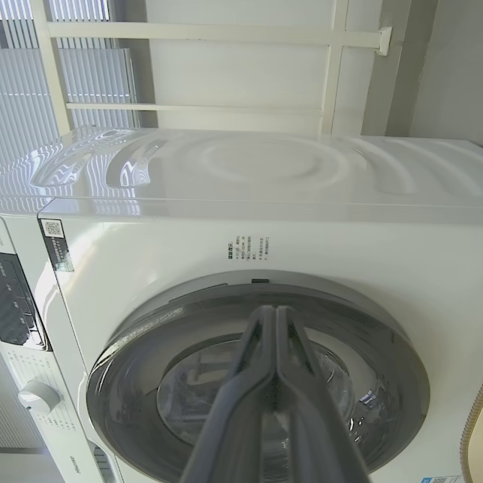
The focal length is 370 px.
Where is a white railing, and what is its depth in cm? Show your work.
Pixel: (339, 38)
Opposite edges: (42, 60), (340, 60)
Size in pixels = 340 - 42 = 298 px
Physical size: about 79.1 cm
Distance = focal length * physical size / size in pixels = 370 * 79.1 / 298 = 98.2 cm
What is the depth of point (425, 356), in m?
0.508
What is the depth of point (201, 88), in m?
1.087
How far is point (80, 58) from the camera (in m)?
1.009
